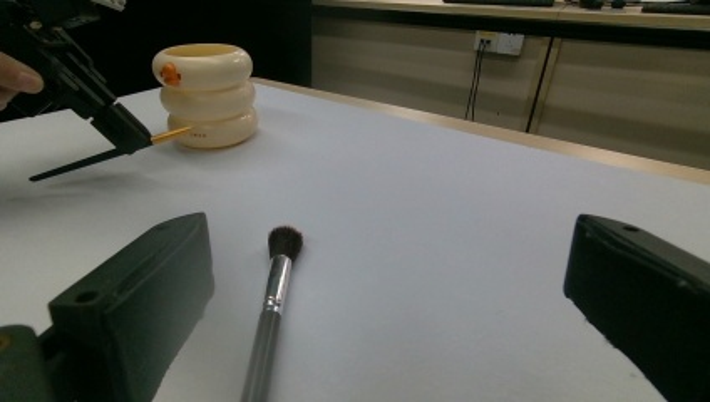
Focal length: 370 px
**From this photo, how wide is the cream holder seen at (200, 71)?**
Approximately 97 mm.

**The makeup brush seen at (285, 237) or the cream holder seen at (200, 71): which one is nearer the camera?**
That would be the makeup brush.

